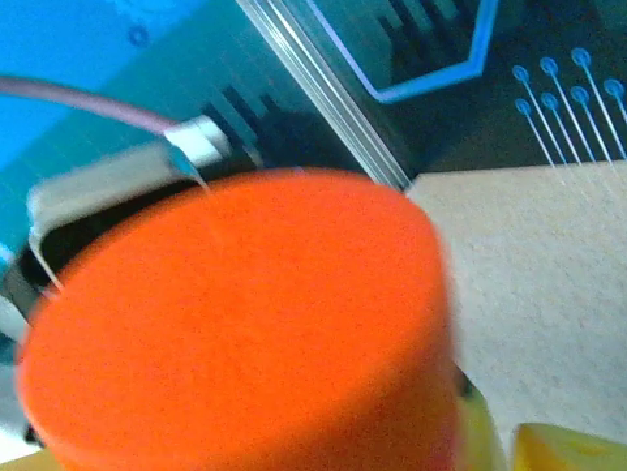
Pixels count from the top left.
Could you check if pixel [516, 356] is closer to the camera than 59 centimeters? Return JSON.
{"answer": true}

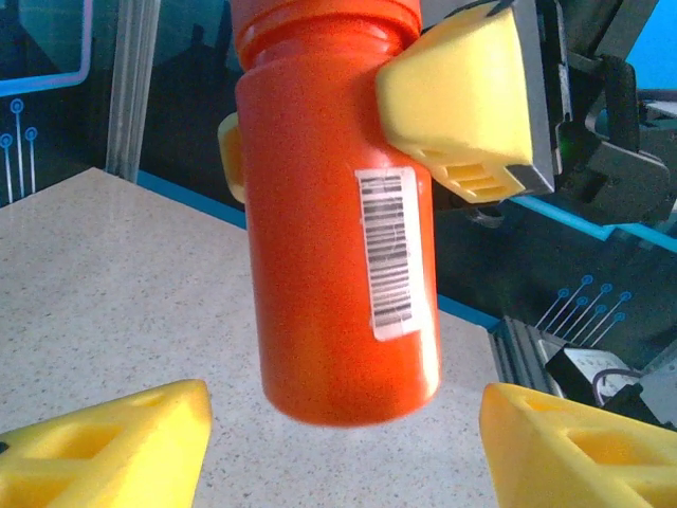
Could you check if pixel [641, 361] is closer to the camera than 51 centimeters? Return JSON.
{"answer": false}

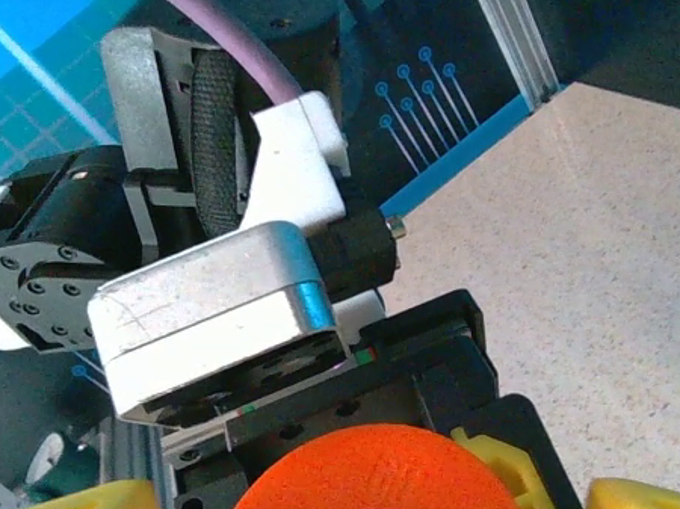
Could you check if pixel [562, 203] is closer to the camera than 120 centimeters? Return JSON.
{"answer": true}

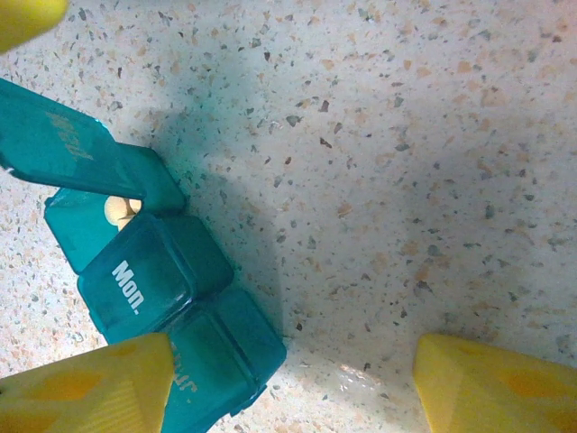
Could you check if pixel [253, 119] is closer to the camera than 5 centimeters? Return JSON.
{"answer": false}

